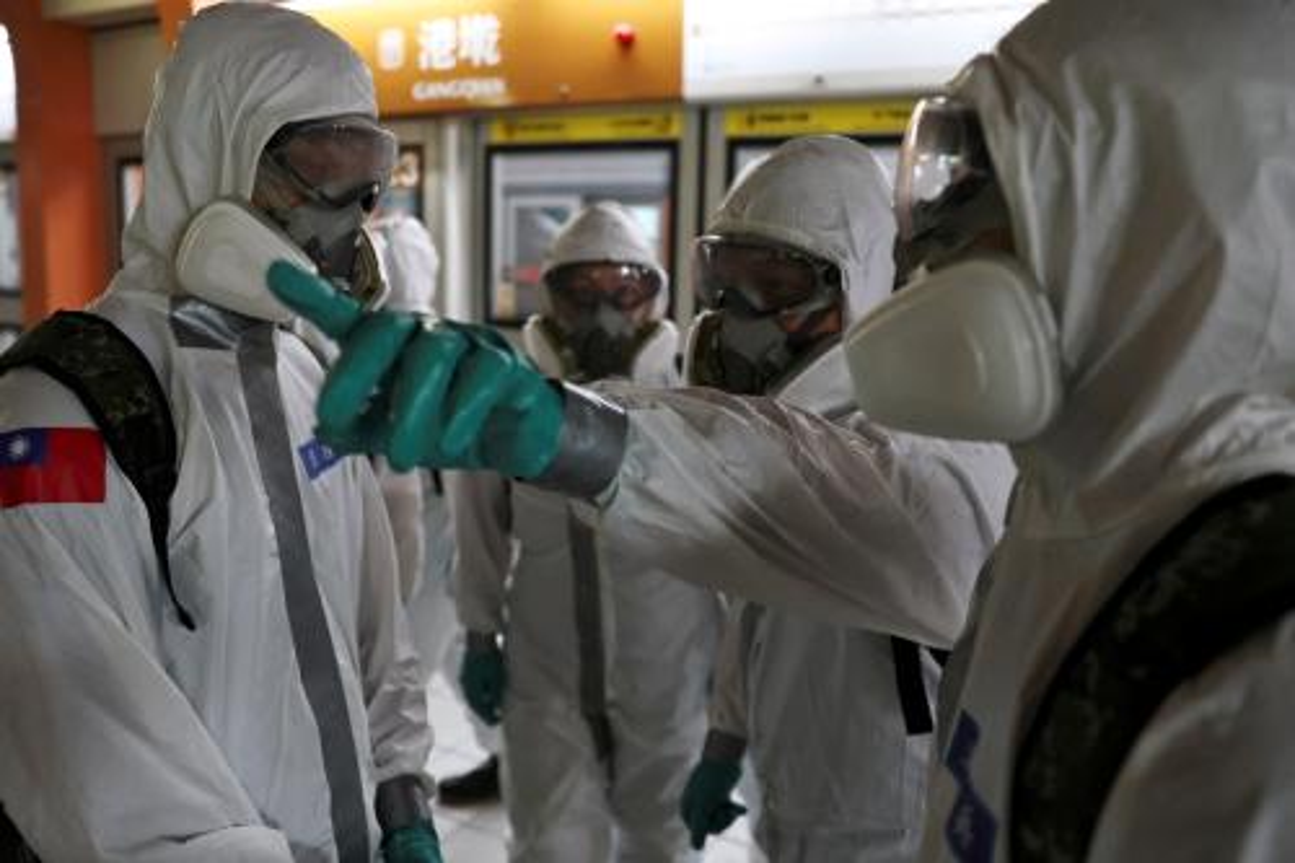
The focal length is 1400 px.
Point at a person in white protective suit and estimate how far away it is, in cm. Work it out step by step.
Location: (786, 656)
Endpoints: (801, 138), (827, 859)
Size in the image = √((827 - 801)² + (859 - 138)²) = 721 px
True size ≈ 87.1 cm
Depth = focal length · true size / size in the image = 1400 · 87.1 / 721 = 169.1 cm
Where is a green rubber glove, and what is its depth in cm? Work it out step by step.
Location: (426, 387)
Endpoints: (268, 283), (555, 452)
Size in the image = √((555 - 268)² + (452 - 283)²) = 333 px
True size ≈ 24.1 cm
Depth = focal length · true size / size in the image = 1400 · 24.1 / 333 = 101.3 cm
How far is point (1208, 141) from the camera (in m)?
0.90
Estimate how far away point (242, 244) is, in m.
1.35
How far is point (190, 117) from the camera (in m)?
1.43
